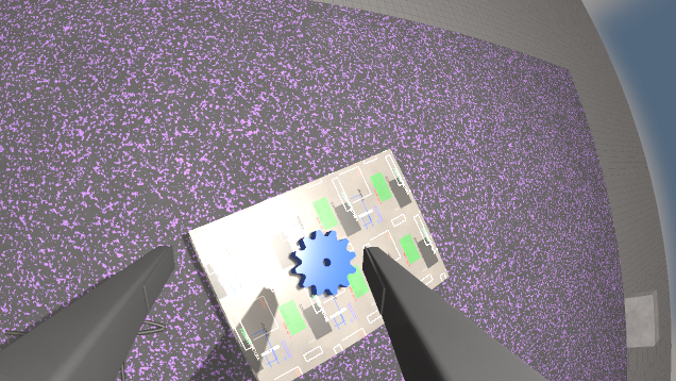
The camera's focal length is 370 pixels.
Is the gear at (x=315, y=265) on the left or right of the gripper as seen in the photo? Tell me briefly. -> From what I can see, right.
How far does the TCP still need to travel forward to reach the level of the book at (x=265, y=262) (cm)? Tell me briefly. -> Looks like 7.9 cm.
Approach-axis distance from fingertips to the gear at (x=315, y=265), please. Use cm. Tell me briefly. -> 7.8 cm from the fingertips.
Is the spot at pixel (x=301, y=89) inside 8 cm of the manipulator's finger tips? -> No.
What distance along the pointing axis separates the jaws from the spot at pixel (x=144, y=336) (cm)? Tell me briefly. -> Around 3.9 cm forward.
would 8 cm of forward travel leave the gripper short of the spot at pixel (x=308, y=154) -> Yes.
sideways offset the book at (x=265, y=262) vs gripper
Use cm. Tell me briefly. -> 0.7 cm left or so.
